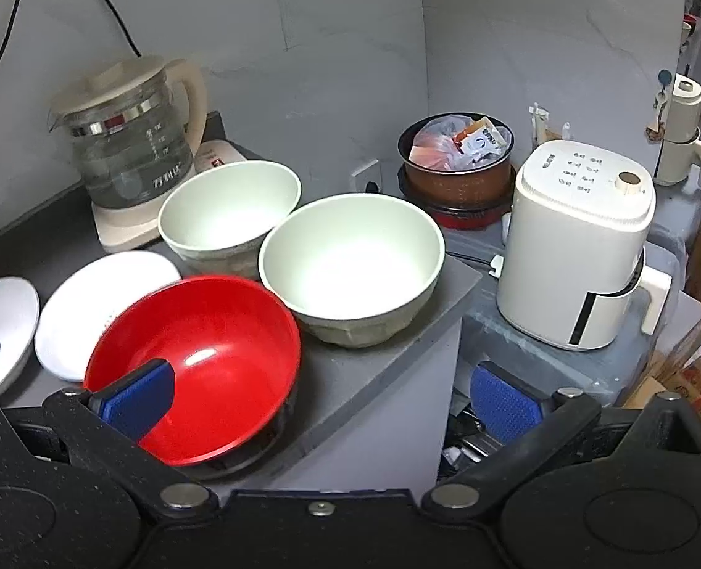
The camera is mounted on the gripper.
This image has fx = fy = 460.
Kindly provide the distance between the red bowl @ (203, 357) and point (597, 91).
79.6 centimetres.
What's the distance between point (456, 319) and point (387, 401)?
10.3 centimetres.
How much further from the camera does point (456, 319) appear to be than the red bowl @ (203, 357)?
7.4 centimetres.
